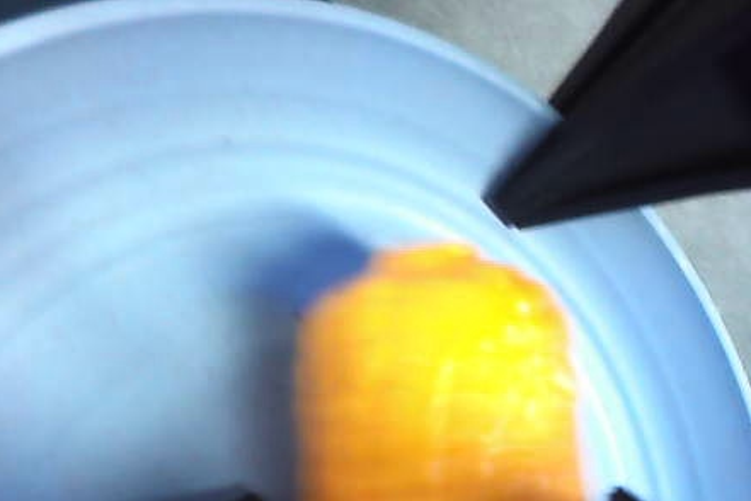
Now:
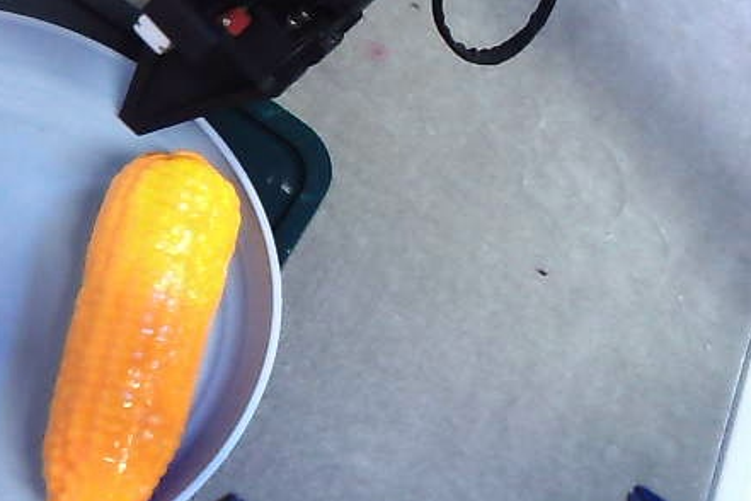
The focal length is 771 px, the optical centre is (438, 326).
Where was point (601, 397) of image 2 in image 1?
hidden
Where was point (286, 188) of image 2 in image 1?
hidden
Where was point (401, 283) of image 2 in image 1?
hidden
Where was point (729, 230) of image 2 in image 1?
out of view
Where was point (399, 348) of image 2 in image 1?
hidden
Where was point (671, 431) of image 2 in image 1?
out of view
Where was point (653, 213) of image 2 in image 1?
out of view
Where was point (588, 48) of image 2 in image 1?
out of view
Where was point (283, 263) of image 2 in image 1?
hidden
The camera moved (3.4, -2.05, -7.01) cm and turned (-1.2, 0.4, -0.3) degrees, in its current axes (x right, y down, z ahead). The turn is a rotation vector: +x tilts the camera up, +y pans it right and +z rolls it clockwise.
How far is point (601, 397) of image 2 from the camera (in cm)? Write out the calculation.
In image 1: hidden, so can't triangulate
Depth ≈ 38.0 cm
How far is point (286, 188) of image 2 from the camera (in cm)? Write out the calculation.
In image 1: hidden, so can't triangulate
Depth ≈ 33.7 cm
